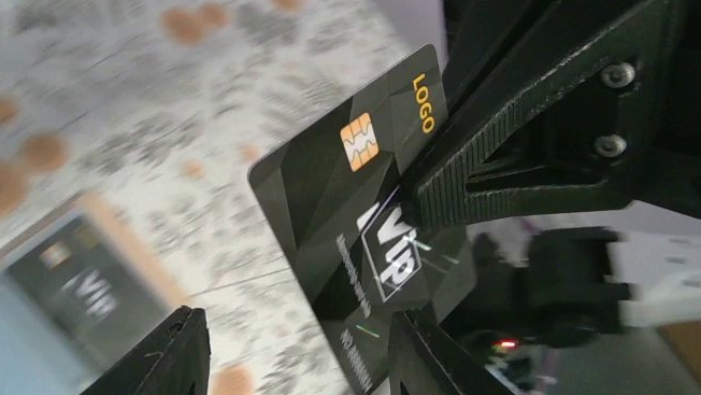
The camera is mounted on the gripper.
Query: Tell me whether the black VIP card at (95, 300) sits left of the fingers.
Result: yes
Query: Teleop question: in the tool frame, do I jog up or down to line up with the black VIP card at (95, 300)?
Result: down
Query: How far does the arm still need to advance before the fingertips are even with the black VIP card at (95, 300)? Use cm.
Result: 15.2 centimeters
